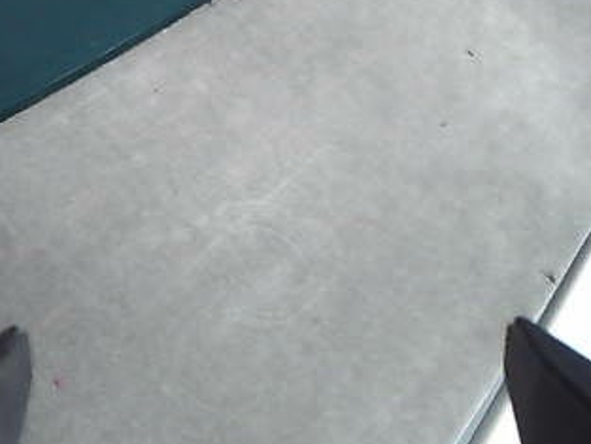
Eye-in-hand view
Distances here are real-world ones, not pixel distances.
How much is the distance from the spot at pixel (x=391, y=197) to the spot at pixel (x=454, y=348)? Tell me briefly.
The distance is about 3.4 in.

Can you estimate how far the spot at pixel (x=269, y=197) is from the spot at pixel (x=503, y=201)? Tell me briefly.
About 6.0 in, straight-line.

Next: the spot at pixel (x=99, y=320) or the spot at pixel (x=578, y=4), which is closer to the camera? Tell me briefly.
Should be the spot at pixel (x=99, y=320).

